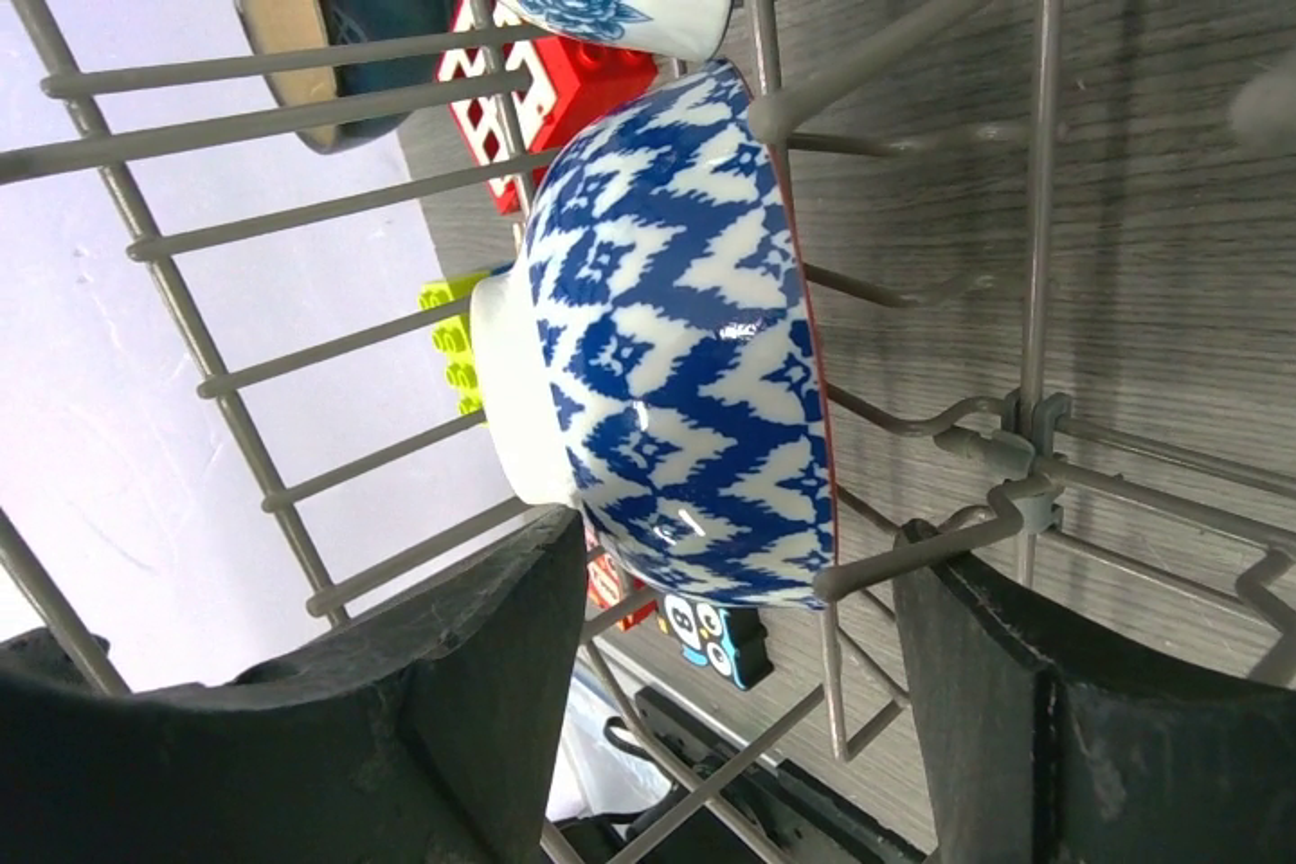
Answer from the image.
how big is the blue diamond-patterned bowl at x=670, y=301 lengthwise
3.6 inches
